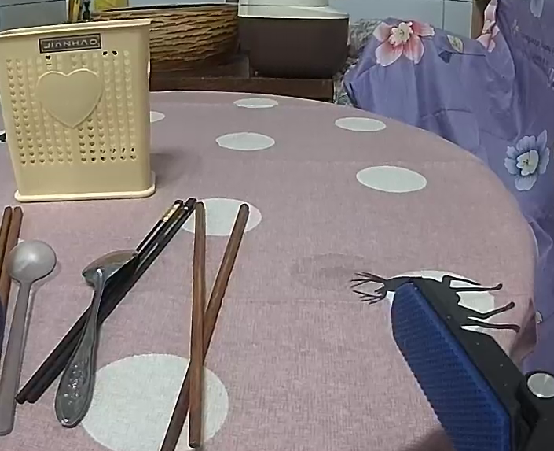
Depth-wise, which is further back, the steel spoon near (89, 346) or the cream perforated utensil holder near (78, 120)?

the cream perforated utensil holder

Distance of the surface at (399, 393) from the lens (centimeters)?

approx. 22.6 cm

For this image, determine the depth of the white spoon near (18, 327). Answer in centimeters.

approx. 24.9 cm

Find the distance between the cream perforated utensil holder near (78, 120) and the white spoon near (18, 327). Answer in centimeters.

approx. 20.0 cm

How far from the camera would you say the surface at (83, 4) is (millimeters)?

approx. 1205 mm

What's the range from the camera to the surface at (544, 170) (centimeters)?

approx. 87.6 cm

